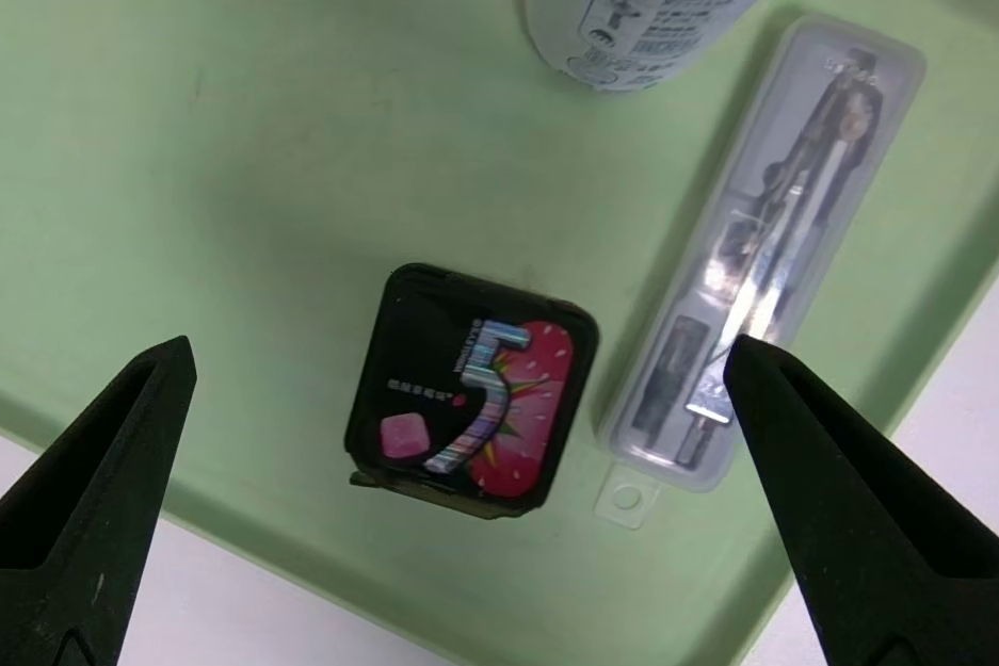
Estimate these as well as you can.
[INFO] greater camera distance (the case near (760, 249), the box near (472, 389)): case
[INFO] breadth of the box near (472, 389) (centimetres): 4
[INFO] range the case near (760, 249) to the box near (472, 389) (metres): 0.11
